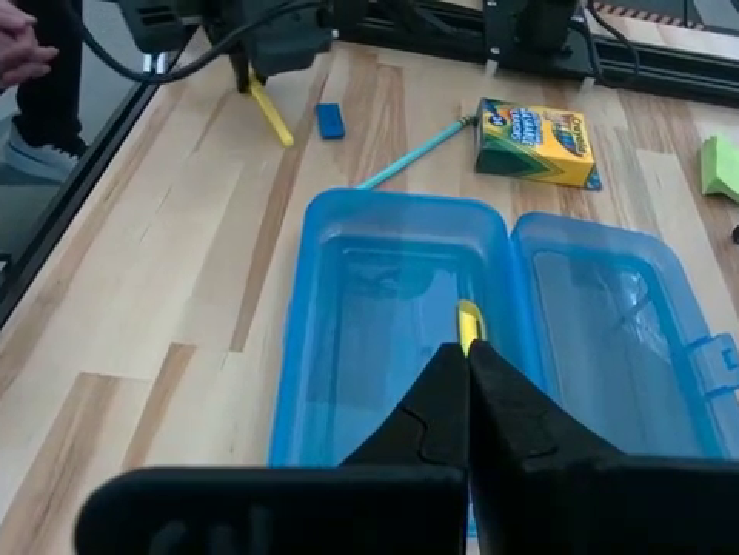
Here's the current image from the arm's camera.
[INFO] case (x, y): (402,324)
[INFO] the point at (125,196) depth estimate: 37.7 cm
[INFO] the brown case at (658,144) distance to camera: not in view
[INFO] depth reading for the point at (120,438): 27.5 cm
